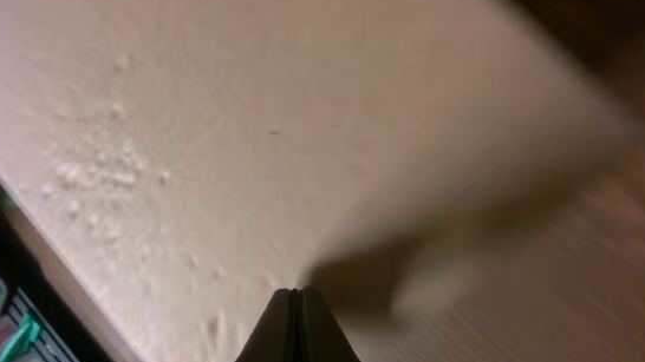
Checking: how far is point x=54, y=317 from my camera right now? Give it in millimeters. 358 mm
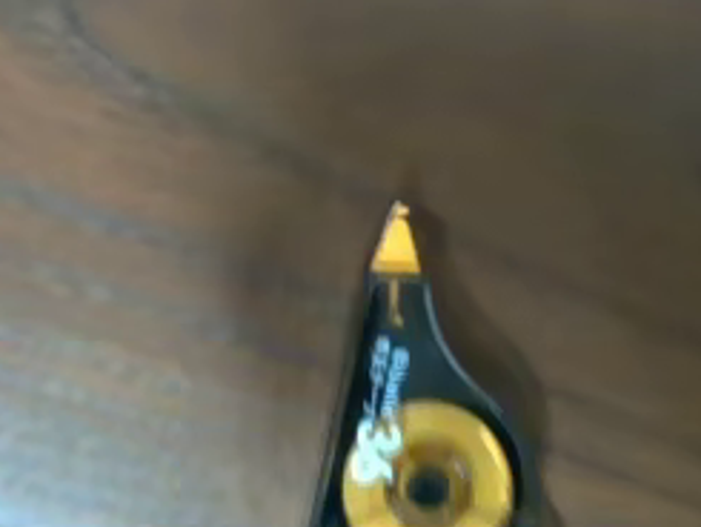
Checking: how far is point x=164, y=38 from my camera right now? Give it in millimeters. 169 mm
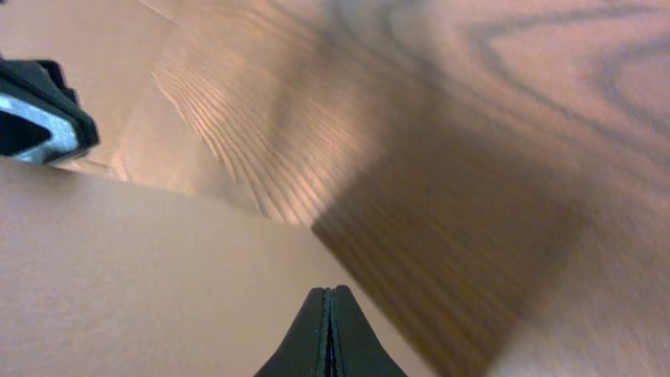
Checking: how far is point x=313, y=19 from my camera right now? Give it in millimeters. 412 mm
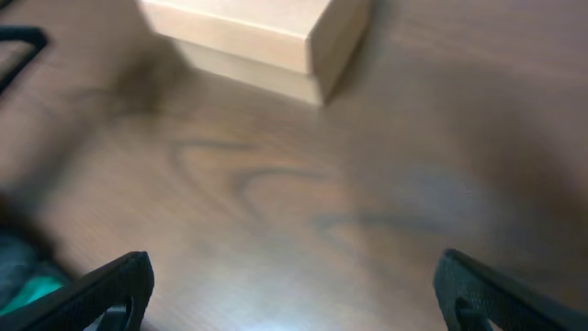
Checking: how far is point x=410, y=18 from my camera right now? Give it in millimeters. 359 mm
